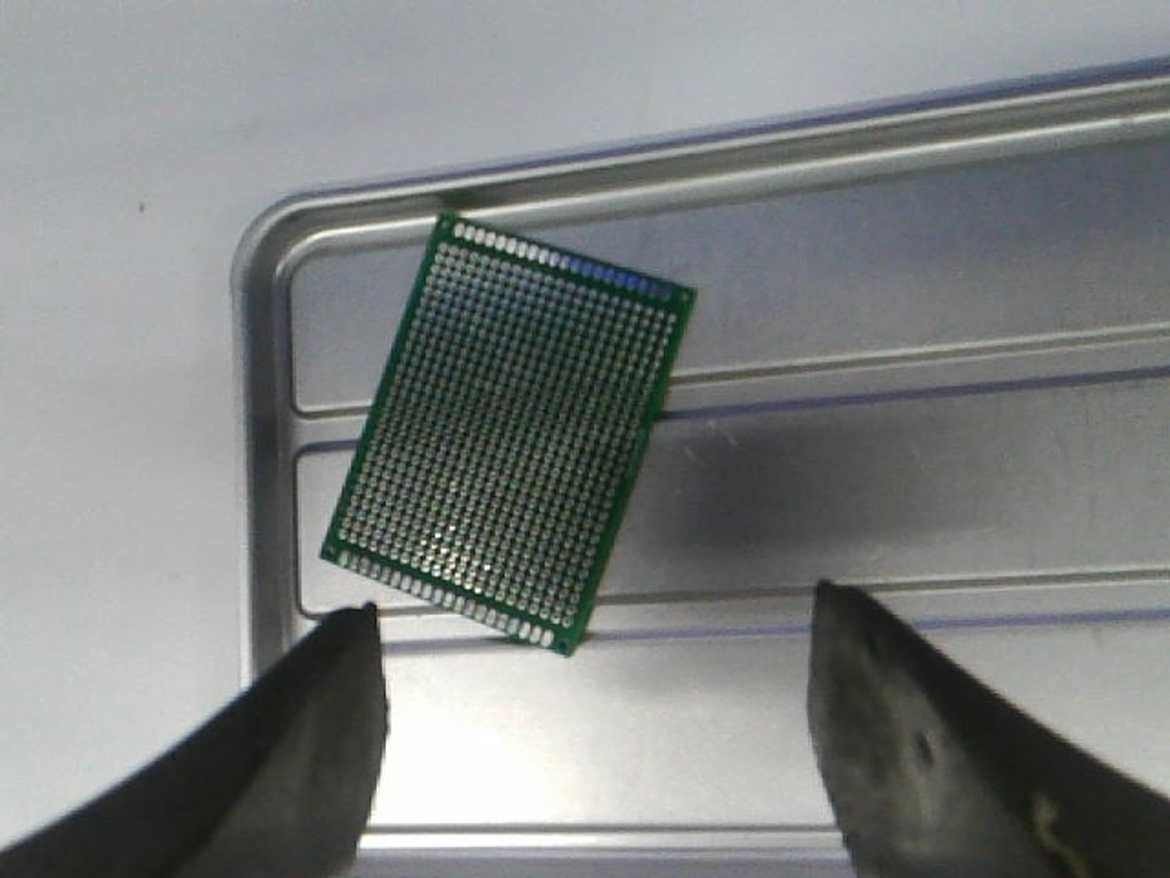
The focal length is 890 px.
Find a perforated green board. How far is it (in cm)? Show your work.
Position in the image: (509, 449)
Opposite edges: (446, 609), (570, 251)
Span in the image = √((570 - 446)² + (609 - 251)²) = 379 px
True span ≈ 7.9 cm
Depth = focal length × true span / span in the image = 890 × 7.9 / 379 = 18.6 cm
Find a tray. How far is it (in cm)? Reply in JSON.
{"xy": [914, 240], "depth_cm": 17.3}
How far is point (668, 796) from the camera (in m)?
0.176
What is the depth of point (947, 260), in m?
0.171
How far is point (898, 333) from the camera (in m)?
0.173
